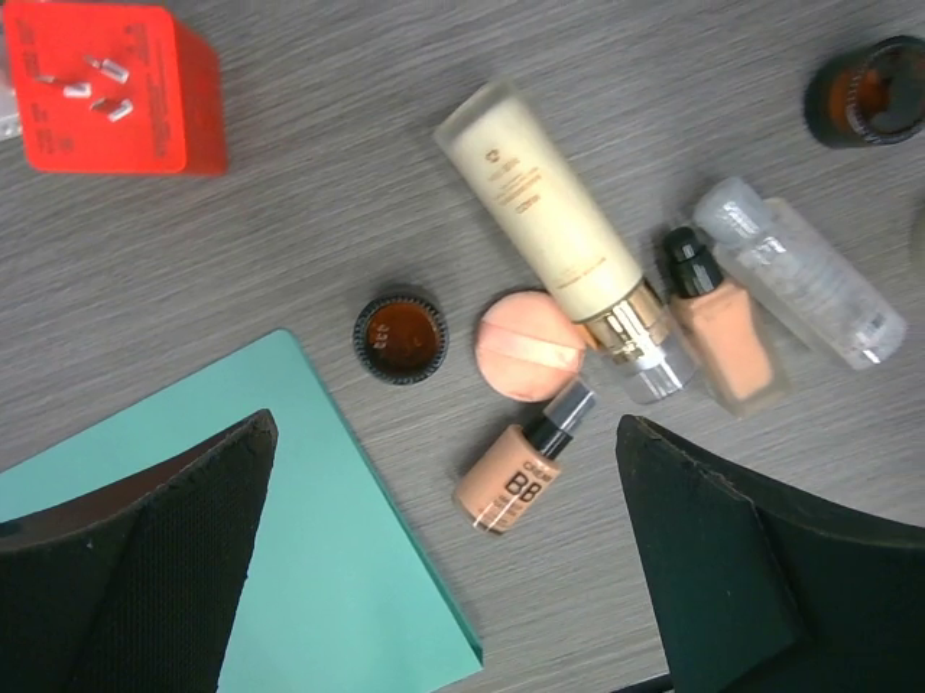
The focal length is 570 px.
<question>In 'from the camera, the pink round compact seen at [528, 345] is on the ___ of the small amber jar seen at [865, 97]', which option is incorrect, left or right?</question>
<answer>right</answer>
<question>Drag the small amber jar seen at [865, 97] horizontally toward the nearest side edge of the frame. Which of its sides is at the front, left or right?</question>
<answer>right</answer>
